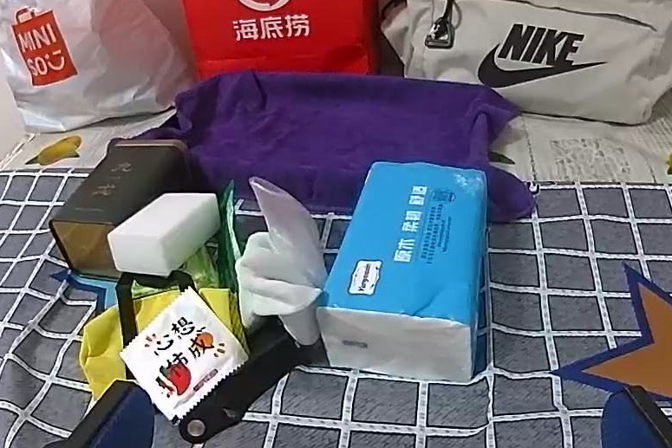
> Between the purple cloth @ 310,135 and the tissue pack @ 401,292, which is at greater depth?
the purple cloth
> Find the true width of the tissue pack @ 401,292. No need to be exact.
87 mm
